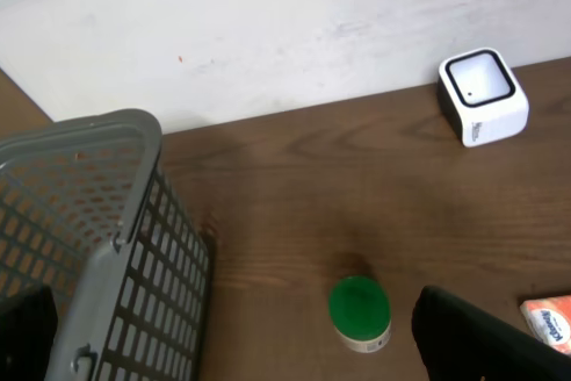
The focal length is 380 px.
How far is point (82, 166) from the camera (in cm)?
50.0
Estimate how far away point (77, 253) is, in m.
0.62
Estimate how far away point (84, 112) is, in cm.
79.8
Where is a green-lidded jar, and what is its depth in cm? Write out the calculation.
Position in the image: (359, 300)
Edges: (330, 314), (390, 314)
Apparent span = 390 − 330 = 60 px
Physical span ≈ 6.4 cm
Distance from the camera = focal length × physical span ÷ apparent span = 380 × 6.4 ÷ 60 = 40.5 cm
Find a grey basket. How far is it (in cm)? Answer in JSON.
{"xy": [59, 216], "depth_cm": 57.9}
